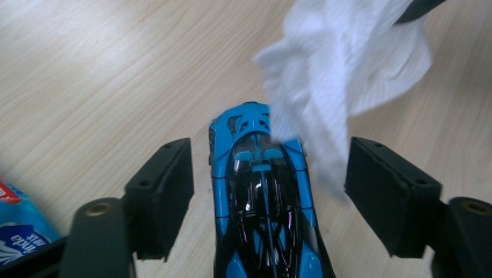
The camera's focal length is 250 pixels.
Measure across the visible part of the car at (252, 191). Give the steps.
Real size ~ 6.2 cm
Edges: (214, 193), (310, 189)
Size in the image = sqrt((310 - 214)**2 + (193 - 189)**2) = 96 px
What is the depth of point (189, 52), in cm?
24.1
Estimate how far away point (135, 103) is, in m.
0.216
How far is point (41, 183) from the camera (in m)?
0.185
